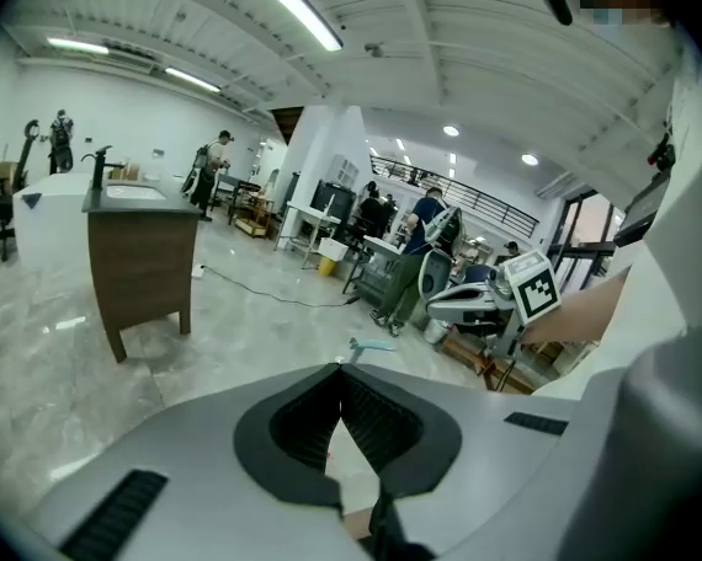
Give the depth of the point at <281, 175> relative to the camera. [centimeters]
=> 308.1 centimeters
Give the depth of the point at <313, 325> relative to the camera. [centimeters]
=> 151.9 centimeters
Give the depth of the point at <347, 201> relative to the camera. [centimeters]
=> 307.9 centimeters
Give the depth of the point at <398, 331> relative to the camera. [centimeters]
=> 193.5 centimeters
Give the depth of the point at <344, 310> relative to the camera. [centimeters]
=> 196.5 centimeters
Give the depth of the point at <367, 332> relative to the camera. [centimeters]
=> 176.1 centimeters
